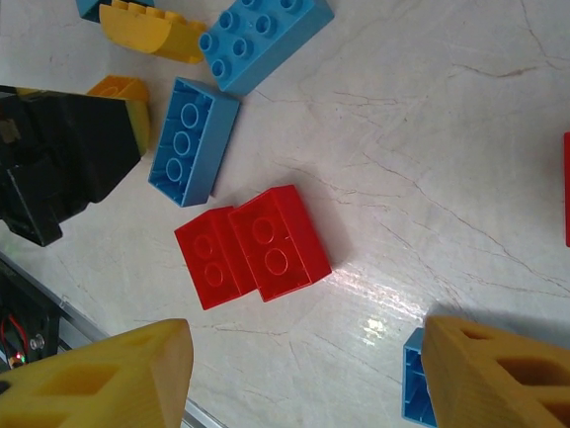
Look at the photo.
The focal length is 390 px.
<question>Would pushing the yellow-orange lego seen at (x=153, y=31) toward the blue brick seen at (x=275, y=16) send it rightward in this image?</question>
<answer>Yes.</answer>
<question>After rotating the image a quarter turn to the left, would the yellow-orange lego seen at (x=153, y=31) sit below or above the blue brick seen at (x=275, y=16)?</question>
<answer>Below.</answer>
